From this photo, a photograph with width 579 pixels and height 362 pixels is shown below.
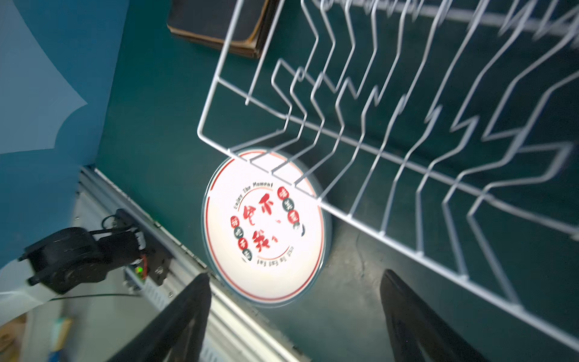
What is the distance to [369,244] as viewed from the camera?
25.7cm

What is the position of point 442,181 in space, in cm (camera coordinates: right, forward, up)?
(16.8, 22.2, -1.2)

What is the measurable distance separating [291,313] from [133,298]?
0.405 meters

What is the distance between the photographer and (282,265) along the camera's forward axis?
0.951 ft

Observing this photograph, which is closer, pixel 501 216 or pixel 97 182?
pixel 501 216

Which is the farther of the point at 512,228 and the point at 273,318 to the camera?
the point at 273,318

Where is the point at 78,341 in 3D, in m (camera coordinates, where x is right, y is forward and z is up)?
(-0.592, 0.570, -0.451)

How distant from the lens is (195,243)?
0.391m

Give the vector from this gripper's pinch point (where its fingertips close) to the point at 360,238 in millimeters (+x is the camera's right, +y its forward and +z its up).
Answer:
(91, 166, -32)

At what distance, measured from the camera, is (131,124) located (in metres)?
0.479

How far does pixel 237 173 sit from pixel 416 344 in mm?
281

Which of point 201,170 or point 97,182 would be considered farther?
point 97,182

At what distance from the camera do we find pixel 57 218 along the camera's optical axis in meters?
0.569

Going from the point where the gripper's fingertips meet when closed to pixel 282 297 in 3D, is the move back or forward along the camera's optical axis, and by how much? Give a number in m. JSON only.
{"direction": "forward", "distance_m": 0.179}

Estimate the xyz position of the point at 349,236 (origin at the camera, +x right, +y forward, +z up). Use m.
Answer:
(0.079, 0.267, -0.082)

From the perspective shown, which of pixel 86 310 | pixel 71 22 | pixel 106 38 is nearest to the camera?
pixel 71 22

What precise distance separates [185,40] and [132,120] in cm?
22.3

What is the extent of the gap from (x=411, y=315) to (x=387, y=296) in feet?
0.059

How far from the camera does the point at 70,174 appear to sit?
55.7 centimetres

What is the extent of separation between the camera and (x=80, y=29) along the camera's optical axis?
46.6 centimetres

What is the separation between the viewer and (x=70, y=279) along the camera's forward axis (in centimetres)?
32.1

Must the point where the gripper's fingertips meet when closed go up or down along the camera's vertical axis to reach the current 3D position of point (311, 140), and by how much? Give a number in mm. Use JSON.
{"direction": "up", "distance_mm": 88}

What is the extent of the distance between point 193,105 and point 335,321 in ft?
1.344

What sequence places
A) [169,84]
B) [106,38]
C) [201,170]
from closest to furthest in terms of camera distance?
[201,170]
[169,84]
[106,38]

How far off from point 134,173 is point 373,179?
1.695ft

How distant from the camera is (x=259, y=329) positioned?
1.074 ft

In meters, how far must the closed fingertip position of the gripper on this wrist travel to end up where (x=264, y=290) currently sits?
0.229
